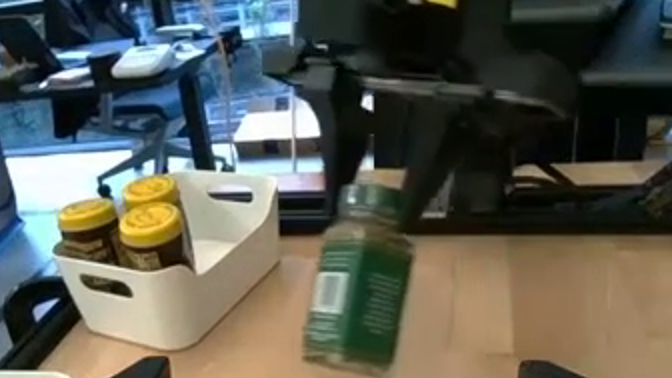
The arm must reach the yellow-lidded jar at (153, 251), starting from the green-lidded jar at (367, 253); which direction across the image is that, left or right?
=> left
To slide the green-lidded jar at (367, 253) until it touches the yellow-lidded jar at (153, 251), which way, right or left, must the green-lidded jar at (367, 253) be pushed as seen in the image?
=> left
